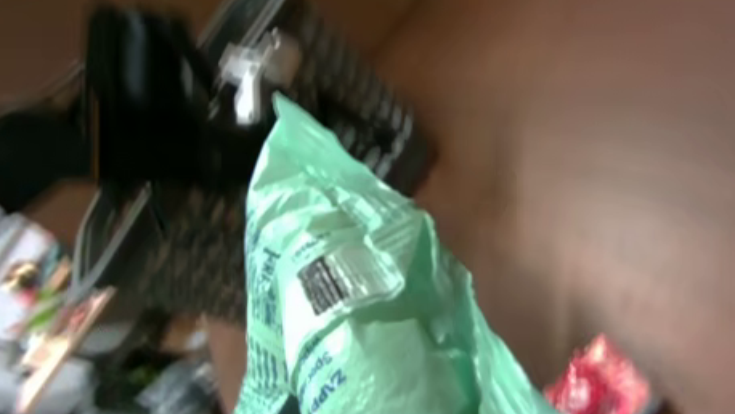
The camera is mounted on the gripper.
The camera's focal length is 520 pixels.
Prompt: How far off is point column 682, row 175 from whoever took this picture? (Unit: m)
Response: 0.416

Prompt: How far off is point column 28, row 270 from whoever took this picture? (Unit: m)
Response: 2.198

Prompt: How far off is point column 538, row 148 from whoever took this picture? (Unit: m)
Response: 0.548

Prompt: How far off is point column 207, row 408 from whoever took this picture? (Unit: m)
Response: 2.180

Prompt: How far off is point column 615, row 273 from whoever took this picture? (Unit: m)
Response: 0.416

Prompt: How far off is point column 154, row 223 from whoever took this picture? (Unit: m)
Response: 0.509

